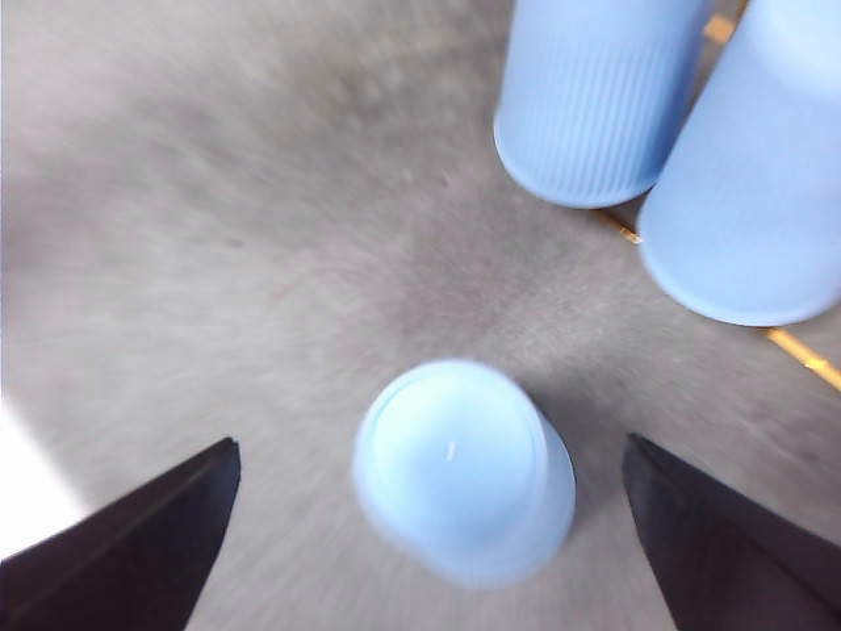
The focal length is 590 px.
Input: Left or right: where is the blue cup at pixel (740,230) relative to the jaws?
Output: right
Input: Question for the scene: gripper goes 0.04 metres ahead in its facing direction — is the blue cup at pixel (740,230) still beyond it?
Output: Yes.
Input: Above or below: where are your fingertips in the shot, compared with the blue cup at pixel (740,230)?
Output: Below.
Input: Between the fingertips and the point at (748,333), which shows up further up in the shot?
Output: The point at (748,333).
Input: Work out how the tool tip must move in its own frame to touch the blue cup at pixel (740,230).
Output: Right by 0.100 metres, up by 0.027 metres, forward by 0.086 metres.
